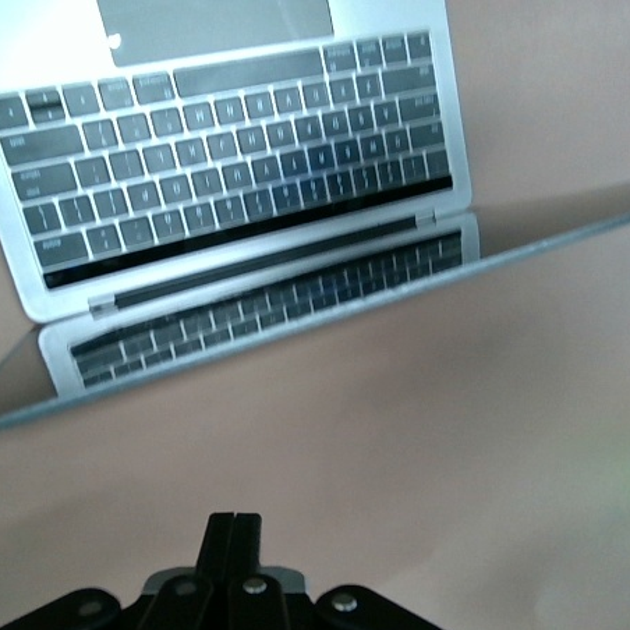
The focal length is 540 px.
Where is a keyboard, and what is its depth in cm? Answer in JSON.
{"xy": [155, 166], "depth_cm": 30.9}
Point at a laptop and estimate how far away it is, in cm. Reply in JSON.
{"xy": [198, 166], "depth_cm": 31.7}
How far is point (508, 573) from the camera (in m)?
0.460
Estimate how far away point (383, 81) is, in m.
0.346
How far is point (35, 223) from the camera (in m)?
0.293
